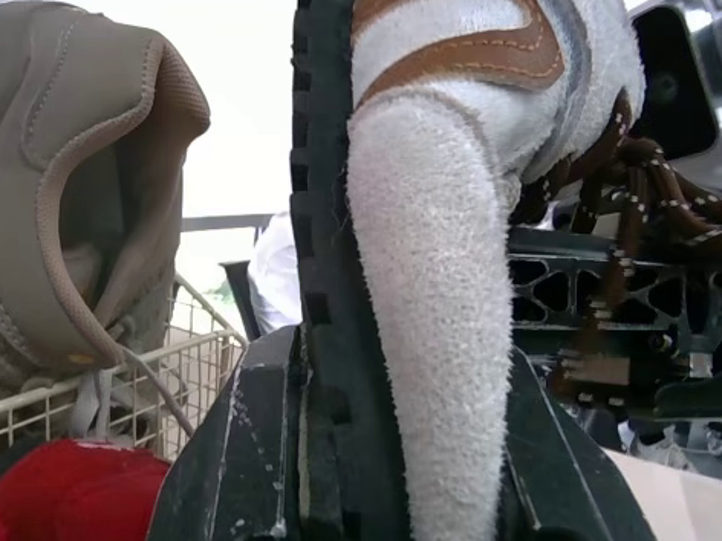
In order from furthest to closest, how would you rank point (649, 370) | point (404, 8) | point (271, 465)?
1. point (649, 370)
2. point (404, 8)
3. point (271, 465)

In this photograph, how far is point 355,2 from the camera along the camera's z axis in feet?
0.30

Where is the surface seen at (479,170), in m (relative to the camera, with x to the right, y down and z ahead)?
(0.013, -0.011, 0.070)

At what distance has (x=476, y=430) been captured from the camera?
0.06m

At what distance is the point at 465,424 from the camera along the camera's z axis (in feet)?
0.20

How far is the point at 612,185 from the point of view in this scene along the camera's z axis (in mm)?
113

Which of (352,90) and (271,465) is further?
(352,90)

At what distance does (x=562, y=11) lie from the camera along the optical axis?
8.9 cm

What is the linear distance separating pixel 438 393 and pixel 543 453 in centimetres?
1.3

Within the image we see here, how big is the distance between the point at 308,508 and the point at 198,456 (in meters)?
0.01

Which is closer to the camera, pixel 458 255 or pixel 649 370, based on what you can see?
pixel 458 255

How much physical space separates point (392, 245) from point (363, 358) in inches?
0.51

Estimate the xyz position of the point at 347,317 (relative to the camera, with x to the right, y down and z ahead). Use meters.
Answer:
(-0.002, 0.005, 0.070)

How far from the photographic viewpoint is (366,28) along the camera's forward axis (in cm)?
8.7

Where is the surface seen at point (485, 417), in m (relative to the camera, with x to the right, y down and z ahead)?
(0.013, 0.015, 0.062)

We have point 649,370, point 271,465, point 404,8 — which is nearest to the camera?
point 271,465

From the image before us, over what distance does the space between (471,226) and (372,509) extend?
0.104ft

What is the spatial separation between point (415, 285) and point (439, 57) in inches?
1.22

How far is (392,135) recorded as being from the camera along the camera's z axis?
0.07m

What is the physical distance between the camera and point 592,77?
0.09 meters

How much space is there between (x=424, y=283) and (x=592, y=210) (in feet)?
0.22

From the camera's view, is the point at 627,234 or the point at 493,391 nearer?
the point at 493,391

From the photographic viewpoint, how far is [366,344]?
0.07 m
